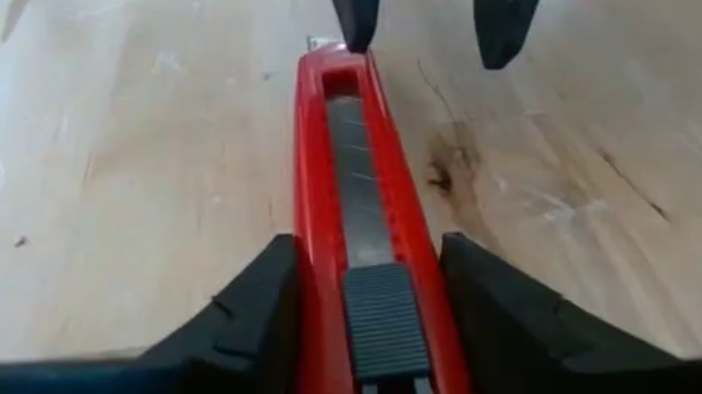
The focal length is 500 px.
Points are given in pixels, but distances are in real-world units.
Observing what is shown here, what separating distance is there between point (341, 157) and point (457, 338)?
48 mm

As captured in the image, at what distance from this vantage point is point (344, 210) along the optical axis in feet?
0.348

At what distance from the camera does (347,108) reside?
128mm

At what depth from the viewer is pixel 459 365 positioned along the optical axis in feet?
0.279

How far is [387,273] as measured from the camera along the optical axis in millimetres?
93

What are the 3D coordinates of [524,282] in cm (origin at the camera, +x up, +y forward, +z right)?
(-1.4, 8.5, 2.9)

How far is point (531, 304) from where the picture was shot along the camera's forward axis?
7.8cm

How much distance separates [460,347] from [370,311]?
0.057ft

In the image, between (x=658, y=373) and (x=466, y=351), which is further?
(x=466, y=351)

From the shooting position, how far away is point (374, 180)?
112 mm

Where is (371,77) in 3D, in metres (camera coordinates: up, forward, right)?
(0.032, 0.133, 0.005)

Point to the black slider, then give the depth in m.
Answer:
(382,324), 0.087 m

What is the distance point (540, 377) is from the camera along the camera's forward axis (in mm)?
67

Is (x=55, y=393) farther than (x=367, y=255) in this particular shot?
No

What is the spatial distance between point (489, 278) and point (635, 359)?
2.8 cm

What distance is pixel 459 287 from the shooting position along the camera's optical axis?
9.1 centimetres

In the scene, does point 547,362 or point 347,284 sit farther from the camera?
point 347,284
